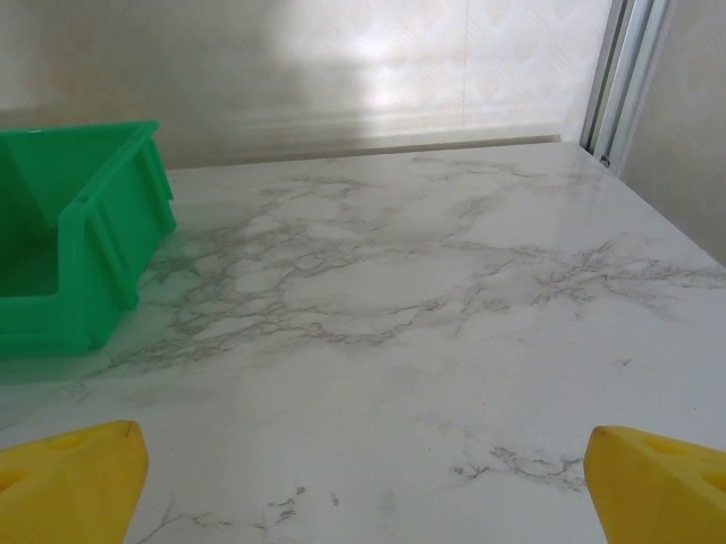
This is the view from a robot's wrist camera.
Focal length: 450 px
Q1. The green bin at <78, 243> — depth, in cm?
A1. It's 22.1 centimetres away.

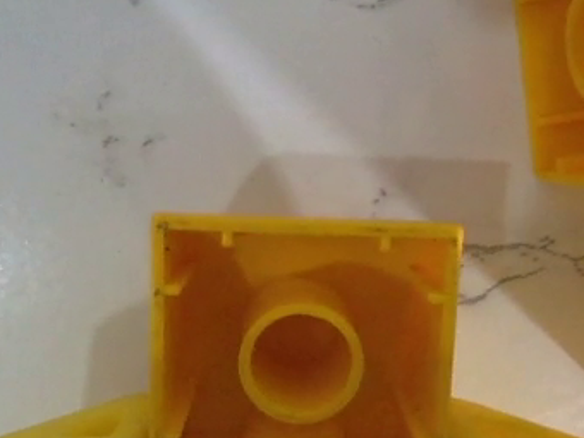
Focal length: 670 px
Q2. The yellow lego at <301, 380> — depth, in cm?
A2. It's 7.9 centimetres away.

